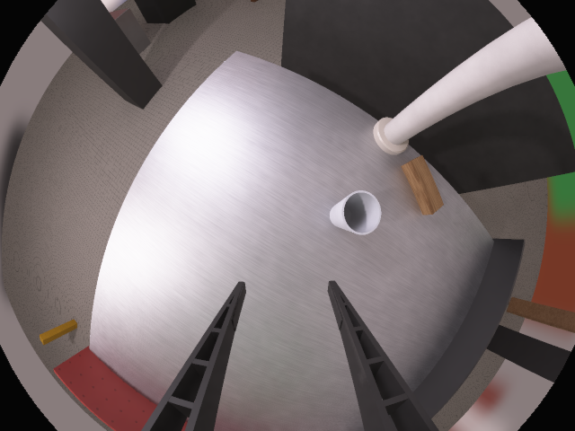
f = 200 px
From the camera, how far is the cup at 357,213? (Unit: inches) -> About 13.6in
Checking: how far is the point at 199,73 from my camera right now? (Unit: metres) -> About 0.988m
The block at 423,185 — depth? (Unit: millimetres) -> About 352mm
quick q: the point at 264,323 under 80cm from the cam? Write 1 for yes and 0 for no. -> 1
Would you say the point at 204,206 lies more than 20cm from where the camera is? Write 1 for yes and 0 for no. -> 1
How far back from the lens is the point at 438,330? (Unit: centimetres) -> About 38.0cm
